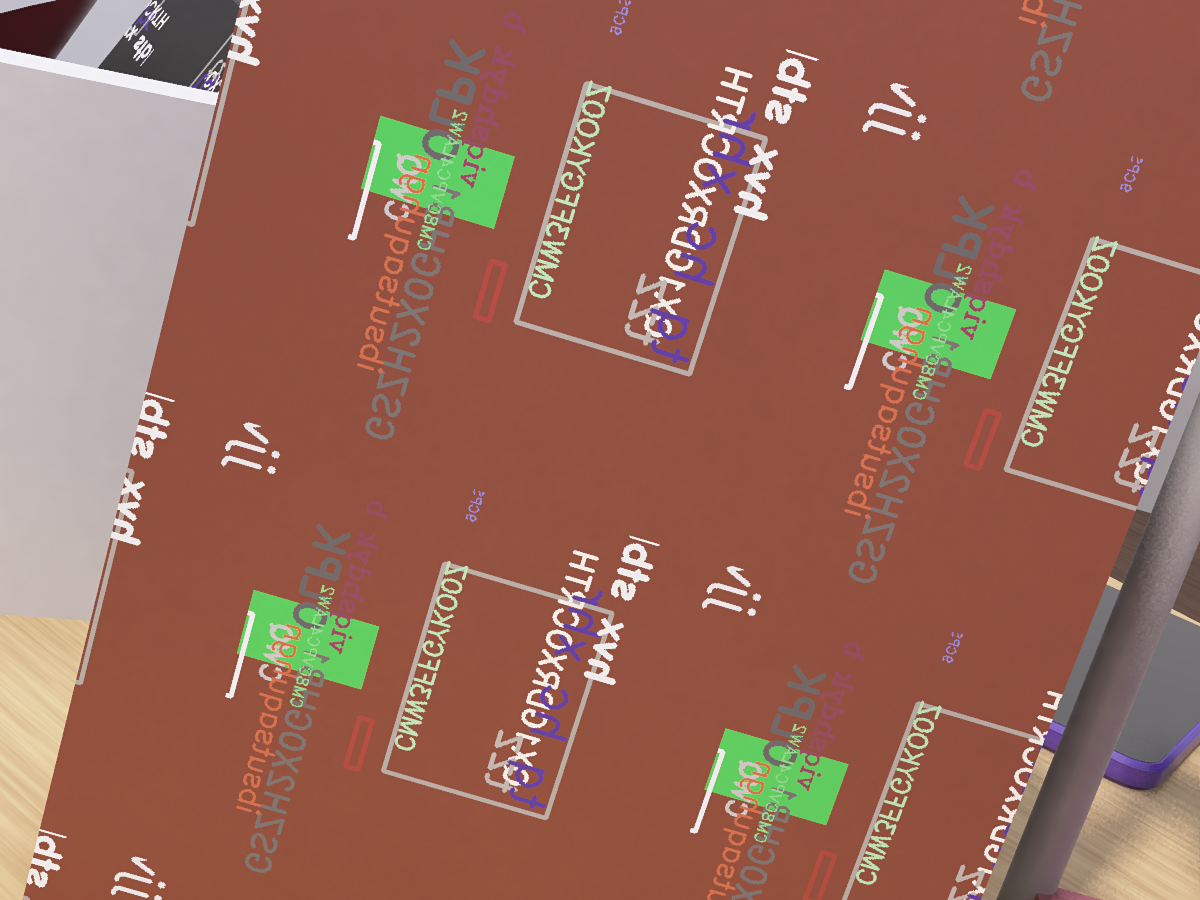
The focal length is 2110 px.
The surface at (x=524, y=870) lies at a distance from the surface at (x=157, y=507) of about 0.085 m.
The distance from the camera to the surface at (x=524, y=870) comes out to 0.350 m.
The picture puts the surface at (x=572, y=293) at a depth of 0.321 m.
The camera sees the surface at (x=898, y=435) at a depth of 0.326 m.
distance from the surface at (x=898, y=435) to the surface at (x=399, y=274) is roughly 0.081 m
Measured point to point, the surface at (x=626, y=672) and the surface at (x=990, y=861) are 0.068 m apart.
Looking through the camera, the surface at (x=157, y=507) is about 0.334 m away.
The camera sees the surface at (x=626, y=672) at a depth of 0.339 m.
